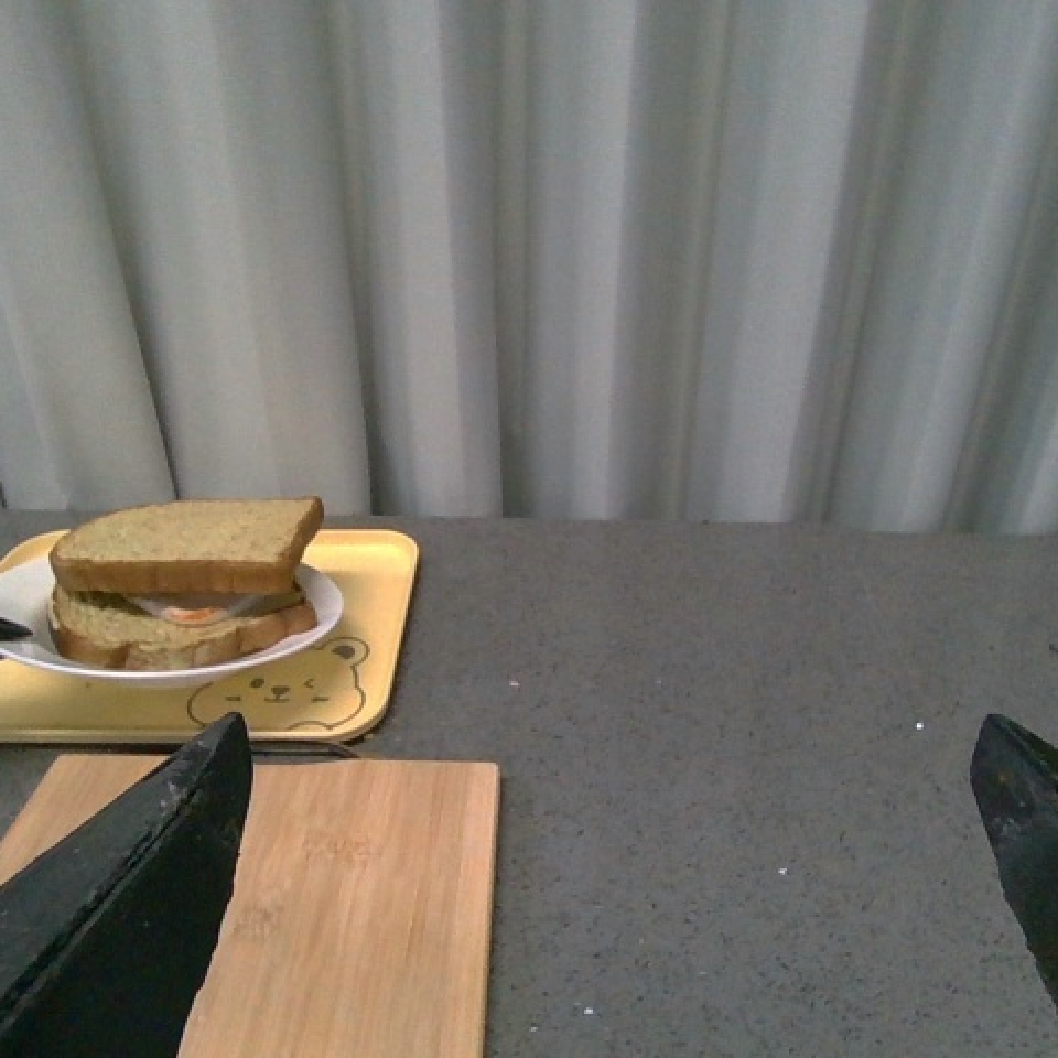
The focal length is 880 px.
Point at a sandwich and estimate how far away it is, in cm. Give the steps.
Position in the image: (184, 583)
Edge pixels: (52, 589), (297, 581)
Apparent size = √((297 − 52)² + (589 − 581)²) = 245 px
Actual size ≈ 14.7 cm
Depth = focal length × actual size ÷ apparent size = 880 × 14.7 ÷ 245 = 52.8 cm
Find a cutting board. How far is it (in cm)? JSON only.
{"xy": [355, 926], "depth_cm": 37.6}
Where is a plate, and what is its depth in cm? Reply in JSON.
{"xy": [18, 594], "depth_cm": 52.7}
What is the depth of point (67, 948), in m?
0.07
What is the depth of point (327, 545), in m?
0.68
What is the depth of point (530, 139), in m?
0.61
